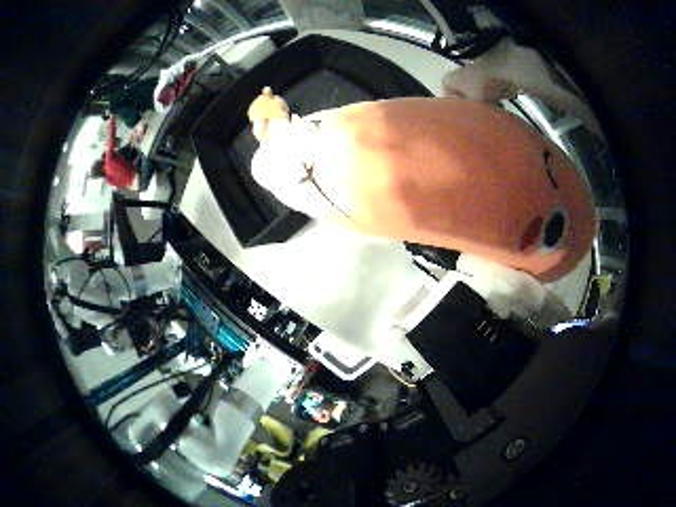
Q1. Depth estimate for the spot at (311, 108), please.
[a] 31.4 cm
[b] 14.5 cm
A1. a

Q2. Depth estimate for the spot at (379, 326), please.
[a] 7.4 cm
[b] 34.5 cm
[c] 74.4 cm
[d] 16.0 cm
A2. b

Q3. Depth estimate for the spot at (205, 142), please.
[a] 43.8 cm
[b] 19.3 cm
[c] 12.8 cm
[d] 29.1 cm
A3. d

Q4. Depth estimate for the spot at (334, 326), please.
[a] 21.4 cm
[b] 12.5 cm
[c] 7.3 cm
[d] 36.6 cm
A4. d

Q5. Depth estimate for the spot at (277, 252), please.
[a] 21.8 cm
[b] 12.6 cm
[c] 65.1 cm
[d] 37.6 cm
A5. d

